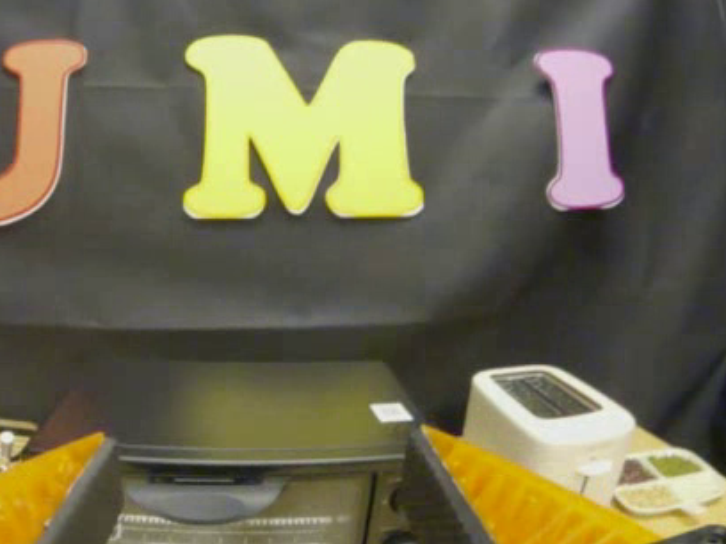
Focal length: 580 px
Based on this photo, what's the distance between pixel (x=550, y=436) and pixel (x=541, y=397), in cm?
~9.5 centimeters
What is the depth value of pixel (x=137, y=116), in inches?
~29.3 inches
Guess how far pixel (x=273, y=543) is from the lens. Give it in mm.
~416 millimeters
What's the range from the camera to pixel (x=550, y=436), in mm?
~503 millimeters
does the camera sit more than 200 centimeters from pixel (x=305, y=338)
no
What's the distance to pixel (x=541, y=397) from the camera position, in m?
~0.594 meters
